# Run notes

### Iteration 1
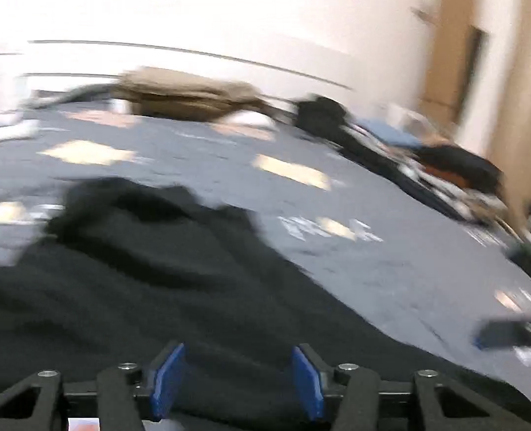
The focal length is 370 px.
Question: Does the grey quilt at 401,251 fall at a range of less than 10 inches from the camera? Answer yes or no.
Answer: No


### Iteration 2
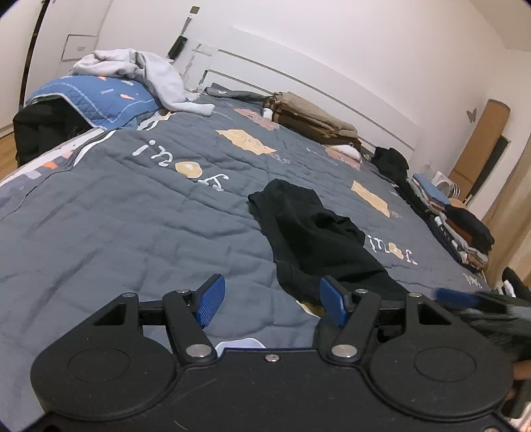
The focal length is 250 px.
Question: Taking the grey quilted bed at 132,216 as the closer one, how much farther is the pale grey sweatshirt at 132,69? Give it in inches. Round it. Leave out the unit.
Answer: 14

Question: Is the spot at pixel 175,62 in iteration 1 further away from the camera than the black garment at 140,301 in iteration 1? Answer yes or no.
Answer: Yes

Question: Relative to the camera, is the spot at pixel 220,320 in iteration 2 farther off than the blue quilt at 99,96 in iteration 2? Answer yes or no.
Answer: No

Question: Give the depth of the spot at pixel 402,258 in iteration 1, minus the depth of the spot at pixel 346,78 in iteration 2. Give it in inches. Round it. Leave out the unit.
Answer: -35

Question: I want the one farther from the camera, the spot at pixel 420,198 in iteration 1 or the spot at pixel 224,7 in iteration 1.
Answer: spot at pixel 224,7 in iteration 1

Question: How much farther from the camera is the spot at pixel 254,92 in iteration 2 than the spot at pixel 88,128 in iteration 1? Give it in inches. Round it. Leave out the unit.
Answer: 18

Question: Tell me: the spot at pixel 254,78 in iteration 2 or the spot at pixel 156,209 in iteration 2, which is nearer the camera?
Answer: spot at pixel 156,209 in iteration 2

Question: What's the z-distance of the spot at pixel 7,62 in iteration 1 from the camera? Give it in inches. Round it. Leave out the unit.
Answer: 53

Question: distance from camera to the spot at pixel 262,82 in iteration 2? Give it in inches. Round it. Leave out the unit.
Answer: 59

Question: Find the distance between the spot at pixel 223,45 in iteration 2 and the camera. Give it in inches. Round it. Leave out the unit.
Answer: 53

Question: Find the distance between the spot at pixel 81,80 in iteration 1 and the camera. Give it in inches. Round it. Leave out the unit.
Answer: 58

